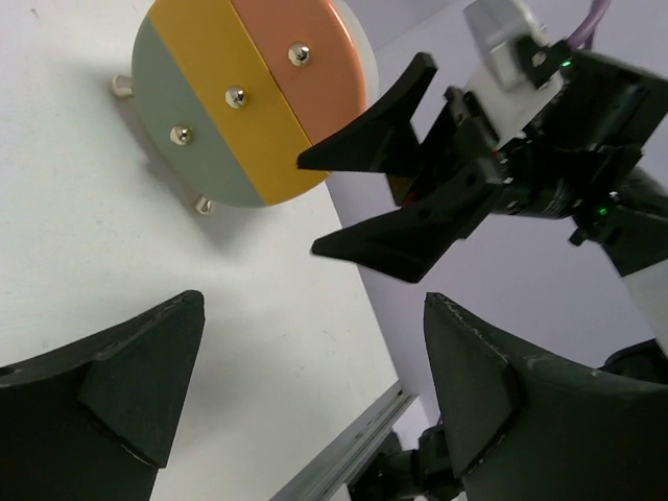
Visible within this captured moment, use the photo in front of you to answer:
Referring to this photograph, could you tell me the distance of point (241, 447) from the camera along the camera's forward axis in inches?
16.29

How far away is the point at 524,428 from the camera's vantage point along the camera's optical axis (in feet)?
0.240

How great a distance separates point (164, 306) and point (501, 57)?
0.696 ft

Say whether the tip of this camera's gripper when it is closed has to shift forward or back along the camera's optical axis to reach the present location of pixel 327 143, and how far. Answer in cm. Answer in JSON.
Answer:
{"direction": "forward", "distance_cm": 16.7}

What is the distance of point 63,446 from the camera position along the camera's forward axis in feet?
0.235

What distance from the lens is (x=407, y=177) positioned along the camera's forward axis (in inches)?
12.70

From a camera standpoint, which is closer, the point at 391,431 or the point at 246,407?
the point at 246,407

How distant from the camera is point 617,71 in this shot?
249mm

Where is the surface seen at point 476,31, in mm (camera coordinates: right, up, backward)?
(85, 125, -228)

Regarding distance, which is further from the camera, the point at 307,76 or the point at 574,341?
the point at 574,341

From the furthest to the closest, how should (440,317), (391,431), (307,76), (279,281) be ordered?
(391,431)
(279,281)
(307,76)
(440,317)

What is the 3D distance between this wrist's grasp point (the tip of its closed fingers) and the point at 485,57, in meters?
0.179

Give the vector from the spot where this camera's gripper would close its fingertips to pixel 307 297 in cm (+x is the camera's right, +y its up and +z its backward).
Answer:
(-2.4, -5.1, -49.3)

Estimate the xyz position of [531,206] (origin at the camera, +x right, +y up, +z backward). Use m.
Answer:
(0.152, 0.036, -0.300)

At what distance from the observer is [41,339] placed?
0.292 meters

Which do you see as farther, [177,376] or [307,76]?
[307,76]

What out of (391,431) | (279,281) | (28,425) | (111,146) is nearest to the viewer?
(28,425)

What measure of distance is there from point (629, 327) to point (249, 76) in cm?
74.6

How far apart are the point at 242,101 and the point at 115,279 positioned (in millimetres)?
203

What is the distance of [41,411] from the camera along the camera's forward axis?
66 mm

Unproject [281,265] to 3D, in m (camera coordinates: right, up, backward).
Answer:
(-0.067, -0.017, -0.613)

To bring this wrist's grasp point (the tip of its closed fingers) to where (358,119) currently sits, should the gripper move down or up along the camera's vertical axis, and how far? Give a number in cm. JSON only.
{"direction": "up", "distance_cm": 12.0}

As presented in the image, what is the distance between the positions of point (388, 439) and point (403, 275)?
0.491 meters

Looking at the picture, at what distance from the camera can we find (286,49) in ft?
1.223

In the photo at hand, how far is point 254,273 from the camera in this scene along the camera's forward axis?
54.7cm

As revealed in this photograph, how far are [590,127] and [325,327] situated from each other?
473 millimetres

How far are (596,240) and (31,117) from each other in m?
0.474
